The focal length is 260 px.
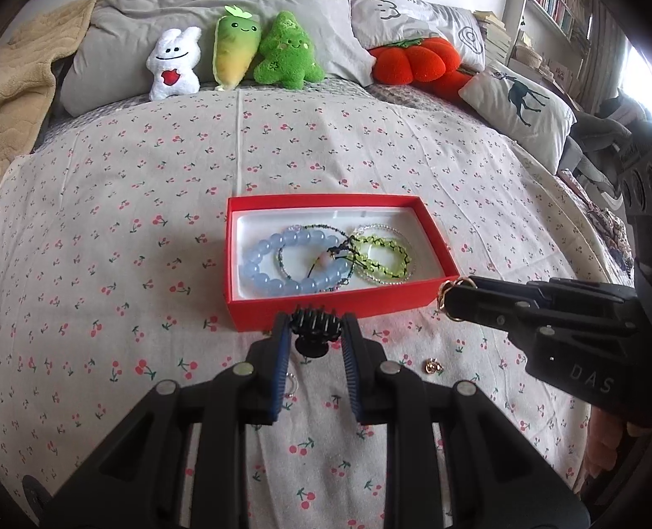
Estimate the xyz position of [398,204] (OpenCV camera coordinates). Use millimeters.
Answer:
(70, -58, 237)

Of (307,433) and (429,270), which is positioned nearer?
(307,433)

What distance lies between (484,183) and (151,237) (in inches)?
20.51

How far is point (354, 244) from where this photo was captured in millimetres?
205

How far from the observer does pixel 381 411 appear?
68 millimetres

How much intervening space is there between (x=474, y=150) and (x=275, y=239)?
18.01 inches

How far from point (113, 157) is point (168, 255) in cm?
21.6

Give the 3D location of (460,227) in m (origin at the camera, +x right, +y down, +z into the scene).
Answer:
(0.177, -0.048, 0.300)

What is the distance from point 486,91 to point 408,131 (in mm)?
489

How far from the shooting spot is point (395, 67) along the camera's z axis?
0.572 meters

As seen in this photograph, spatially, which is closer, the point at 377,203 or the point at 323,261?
the point at 323,261

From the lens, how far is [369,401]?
0.232 feet

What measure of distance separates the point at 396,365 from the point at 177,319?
0.562ft

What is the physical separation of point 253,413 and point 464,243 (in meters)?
0.304

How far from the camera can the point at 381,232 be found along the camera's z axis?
0.227 m

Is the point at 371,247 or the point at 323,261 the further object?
the point at 371,247

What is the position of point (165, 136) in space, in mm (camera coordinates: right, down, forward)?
(-225, -181, 277)

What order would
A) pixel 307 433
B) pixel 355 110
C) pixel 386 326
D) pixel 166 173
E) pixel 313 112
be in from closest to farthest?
pixel 307 433 < pixel 386 326 < pixel 166 173 < pixel 313 112 < pixel 355 110

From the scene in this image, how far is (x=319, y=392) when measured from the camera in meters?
0.173

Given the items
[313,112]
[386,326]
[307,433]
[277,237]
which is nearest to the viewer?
[307,433]

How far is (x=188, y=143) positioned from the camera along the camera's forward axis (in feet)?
0.932

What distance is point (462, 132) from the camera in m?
0.433

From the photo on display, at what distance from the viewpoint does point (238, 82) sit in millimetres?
436
